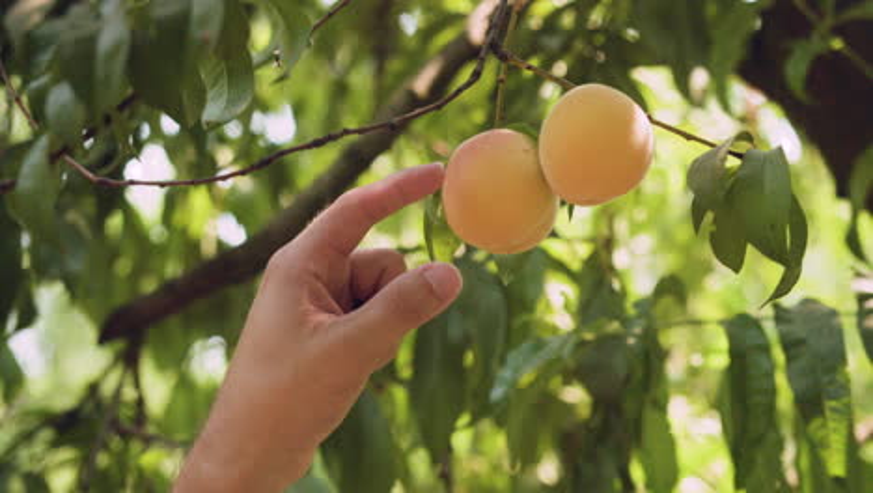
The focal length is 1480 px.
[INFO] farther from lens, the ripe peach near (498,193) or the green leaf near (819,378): the green leaf
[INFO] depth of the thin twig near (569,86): 71.4 centimeters
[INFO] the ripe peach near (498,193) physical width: 5.9 centimeters
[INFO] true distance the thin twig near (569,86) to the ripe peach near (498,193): 6.2 centimeters
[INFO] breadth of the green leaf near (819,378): 3.4 centimeters
